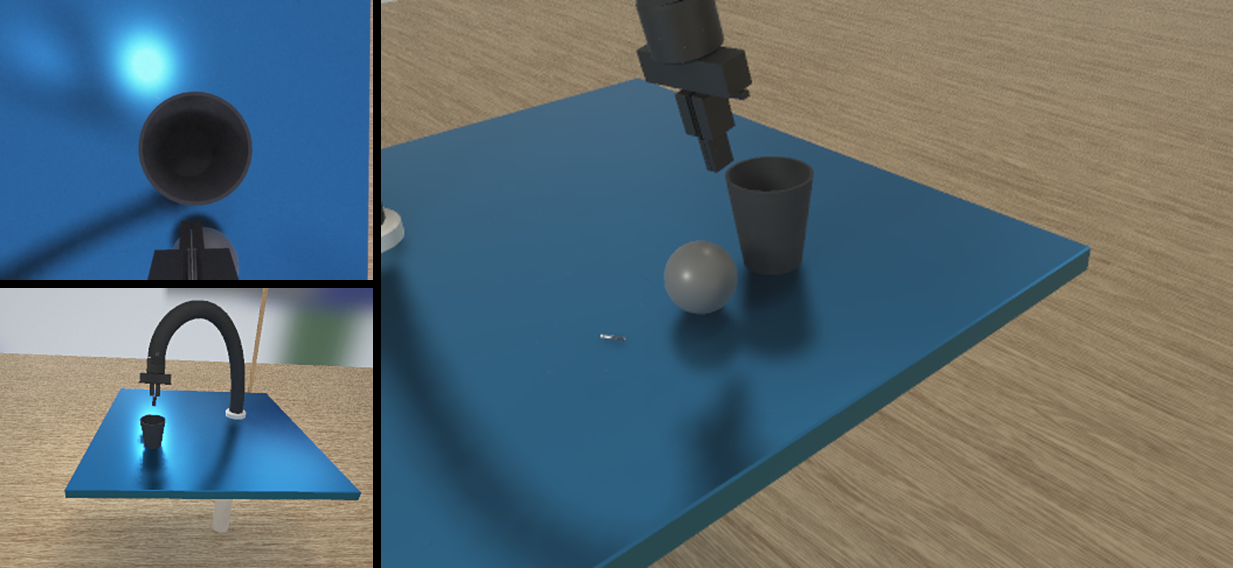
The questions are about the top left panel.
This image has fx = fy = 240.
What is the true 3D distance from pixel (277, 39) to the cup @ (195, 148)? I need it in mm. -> 167 millimeters
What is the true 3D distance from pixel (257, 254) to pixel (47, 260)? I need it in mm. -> 228 millimeters
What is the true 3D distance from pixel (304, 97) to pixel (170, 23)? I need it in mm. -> 183 millimeters
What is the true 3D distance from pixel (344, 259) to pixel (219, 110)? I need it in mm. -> 232 millimeters
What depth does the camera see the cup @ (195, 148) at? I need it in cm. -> 27.4 centimeters
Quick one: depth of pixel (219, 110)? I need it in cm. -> 20.1 centimeters
